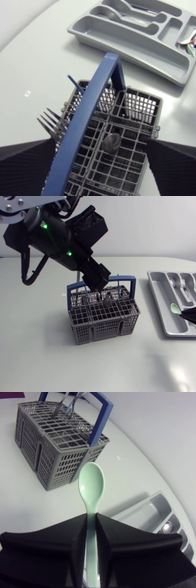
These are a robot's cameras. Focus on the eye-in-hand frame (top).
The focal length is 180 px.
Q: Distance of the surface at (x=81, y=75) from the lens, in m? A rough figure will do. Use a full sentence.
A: Measured from the camera, the surface at (x=81, y=75) is 0.47 m away.
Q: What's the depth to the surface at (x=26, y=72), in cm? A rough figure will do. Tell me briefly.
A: The surface at (x=26, y=72) sits 52 cm from the camera.
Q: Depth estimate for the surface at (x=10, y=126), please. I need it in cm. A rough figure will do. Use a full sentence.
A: Relative to the camera, the surface at (x=10, y=126) sits at a depth of 43 cm.
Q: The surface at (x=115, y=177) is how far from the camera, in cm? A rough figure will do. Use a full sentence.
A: Looking through the camera, the surface at (x=115, y=177) is about 22 cm away.
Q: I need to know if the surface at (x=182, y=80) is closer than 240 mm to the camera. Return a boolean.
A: False
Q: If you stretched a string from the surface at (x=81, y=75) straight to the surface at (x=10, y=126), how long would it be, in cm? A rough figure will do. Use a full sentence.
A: The actual distance between the surface at (x=81, y=75) and the surface at (x=10, y=126) is close to 23 cm.
